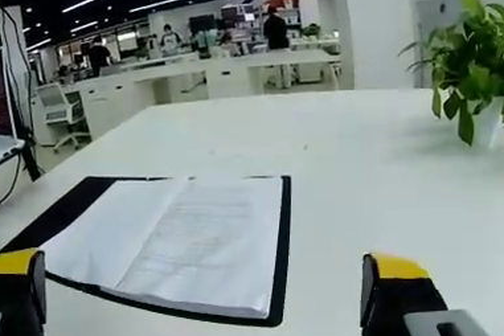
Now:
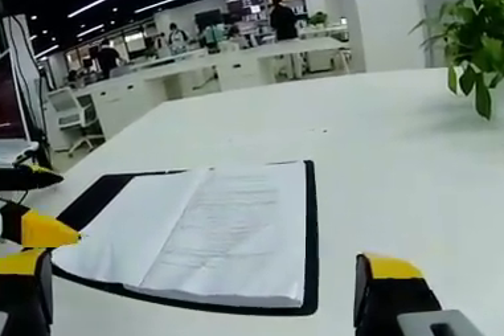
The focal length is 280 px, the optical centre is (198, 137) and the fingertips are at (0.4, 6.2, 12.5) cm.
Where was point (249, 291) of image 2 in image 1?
[219, 300]
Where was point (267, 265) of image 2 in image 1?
[237, 276]
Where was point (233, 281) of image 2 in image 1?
[204, 289]
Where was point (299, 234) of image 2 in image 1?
[270, 248]
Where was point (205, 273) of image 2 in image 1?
[178, 280]
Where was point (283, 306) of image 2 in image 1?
[250, 316]
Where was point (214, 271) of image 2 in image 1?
[187, 279]
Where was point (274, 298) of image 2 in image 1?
[241, 308]
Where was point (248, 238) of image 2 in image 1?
[221, 249]
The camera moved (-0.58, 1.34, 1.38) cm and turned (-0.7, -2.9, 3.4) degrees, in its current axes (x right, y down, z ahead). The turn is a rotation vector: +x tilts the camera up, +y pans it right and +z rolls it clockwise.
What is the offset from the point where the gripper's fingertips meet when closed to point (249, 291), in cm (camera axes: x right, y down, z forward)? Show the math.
Same point in image 1: (219, 300)
Lens distortion: too large to triangulate
Depth: about 25.1 cm
Right of the camera: about 5.2 cm
Down from the camera: about 15.6 cm
From the fingertips = (right, down, depth) - fingertips = (5.2, 15.6, 25.1) - (0.4, 6.2, 12.5) = (4.8, 9.4, 12.6) cm
Between the fingers? no
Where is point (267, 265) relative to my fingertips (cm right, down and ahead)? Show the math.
Same point in image 1: (237, 276)
Lens distortion: too large to triangulate
Depth: about 27.9 cm
Right of the camera: about 7.6 cm
Down from the camera: about 14.0 cm
From the fingertips = (right, down, depth) - fingertips = (7.6, 14.0, 27.9) - (0.4, 6.2, 12.5) = (7.2, 7.8, 15.4) cm
Between the fingers? no
